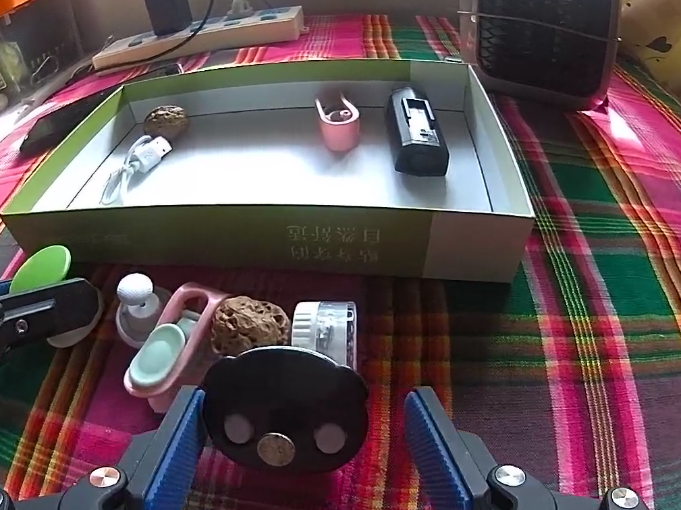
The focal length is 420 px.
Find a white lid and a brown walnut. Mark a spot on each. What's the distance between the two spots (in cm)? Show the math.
White lid: at (306, 326), depth: about 11.9 cm
Brown walnut: at (250, 324), depth: about 12.0 cm
Offset in the image plane: about 1.6 cm
Depth offset = 12.0 - 11.9 = 0.1 cm
Straight-line distance = sqrt(offset in the image plane^2 + depth offset^2) = sqrt(1.6^2 + 0.1^2) = 1.6 cm
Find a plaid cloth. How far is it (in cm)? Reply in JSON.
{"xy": [643, 309], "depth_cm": 13.4}
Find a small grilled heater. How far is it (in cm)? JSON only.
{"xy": [541, 17], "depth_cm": 19.5}
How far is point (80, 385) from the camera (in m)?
0.145
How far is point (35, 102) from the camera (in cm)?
44.2
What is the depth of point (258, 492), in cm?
11.5
